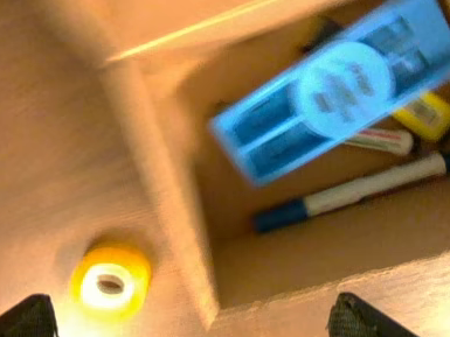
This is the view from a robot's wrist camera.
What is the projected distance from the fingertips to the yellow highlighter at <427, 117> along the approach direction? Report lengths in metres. 0.164 m
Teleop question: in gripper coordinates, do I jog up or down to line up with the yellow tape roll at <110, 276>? down
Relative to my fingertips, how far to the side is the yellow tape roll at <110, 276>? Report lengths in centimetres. left: 6.4 cm
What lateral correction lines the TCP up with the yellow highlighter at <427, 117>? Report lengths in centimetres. right: 14.8 cm
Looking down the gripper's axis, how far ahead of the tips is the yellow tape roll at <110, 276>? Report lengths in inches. 5.9 in
